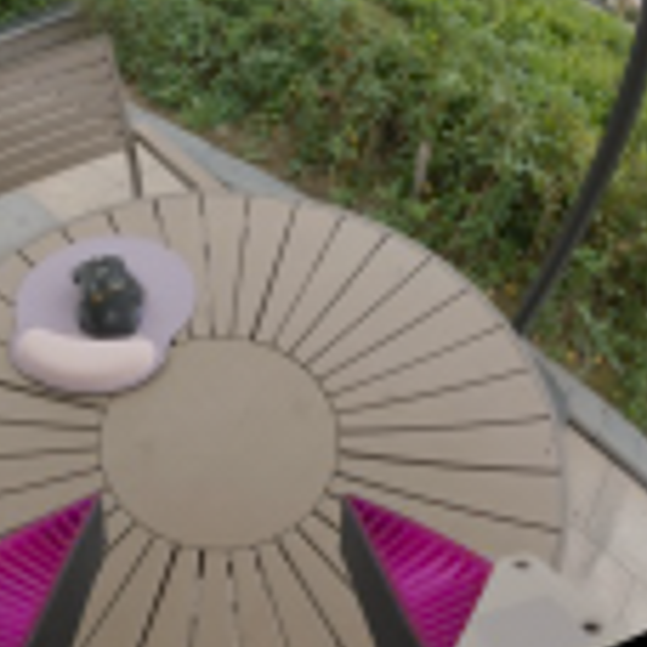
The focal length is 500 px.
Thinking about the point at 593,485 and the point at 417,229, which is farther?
the point at 417,229

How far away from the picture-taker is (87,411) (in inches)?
18.97

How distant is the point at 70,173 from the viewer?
1.934 metres

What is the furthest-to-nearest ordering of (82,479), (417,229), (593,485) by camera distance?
(417,229)
(593,485)
(82,479)

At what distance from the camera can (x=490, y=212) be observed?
1654 mm

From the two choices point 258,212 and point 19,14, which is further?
point 19,14

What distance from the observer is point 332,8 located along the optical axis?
1.836 m

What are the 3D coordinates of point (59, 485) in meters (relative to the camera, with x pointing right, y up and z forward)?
(-0.255, -0.164, 0.424)

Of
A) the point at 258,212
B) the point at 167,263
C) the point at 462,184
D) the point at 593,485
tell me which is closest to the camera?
the point at 167,263

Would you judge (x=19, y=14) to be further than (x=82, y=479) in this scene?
Yes

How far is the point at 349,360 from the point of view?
1.918 feet

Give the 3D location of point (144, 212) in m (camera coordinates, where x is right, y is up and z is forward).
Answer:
(-0.261, 0.166, 0.692)

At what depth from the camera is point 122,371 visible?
0.500 metres

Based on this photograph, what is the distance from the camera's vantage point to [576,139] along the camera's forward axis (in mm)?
1436

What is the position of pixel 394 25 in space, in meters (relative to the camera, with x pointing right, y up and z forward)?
(0.354, 1.233, 1.805)

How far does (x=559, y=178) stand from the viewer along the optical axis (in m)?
1.454

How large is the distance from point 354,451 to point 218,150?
1.997 metres

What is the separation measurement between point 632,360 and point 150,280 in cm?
167.3

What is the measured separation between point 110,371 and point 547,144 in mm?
1509

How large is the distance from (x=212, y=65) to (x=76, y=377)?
2238mm

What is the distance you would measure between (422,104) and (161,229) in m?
1.439

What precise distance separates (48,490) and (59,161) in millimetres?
872

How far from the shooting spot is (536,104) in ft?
4.886
